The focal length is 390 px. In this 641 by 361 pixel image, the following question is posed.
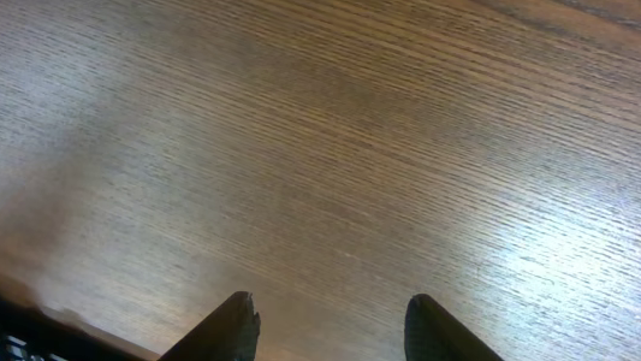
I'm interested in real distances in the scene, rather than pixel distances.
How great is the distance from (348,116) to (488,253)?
0.09 metres

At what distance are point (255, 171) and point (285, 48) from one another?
0.07 meters

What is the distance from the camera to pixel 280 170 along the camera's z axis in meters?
0.20

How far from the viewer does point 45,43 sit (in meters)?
0.20

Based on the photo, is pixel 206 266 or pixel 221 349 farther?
pixel 206 266

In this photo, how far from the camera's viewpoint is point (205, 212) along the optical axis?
0.23 metres

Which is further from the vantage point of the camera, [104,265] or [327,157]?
[104,265]

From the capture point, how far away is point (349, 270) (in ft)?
0.71

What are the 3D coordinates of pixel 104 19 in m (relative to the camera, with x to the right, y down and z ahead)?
(-0.103, -0.077, 0.185)

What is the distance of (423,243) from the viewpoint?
0.635 ft

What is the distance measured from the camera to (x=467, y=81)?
15.2 centimetres

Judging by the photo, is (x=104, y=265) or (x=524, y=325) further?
(x=104, y=265)

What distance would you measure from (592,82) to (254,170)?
0.15 metres

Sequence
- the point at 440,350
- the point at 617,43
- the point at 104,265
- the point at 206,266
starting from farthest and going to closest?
the point at 104,265
the point at 206,266
the point at 617,43
the point at 440,350

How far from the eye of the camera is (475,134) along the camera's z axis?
0.16m

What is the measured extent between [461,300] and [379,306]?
4.5 cm

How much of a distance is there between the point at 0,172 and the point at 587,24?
1.099 ft

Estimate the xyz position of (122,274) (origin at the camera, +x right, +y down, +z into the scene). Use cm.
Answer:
(-13.8, 6.6, 27.6)

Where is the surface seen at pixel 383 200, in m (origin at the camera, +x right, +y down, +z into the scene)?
(0.030, 0.009, 0.188)

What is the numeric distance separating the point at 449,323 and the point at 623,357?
184mm

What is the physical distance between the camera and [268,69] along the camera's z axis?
17.3 cm

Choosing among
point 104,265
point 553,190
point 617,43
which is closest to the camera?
point 617,43

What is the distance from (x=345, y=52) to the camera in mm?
160
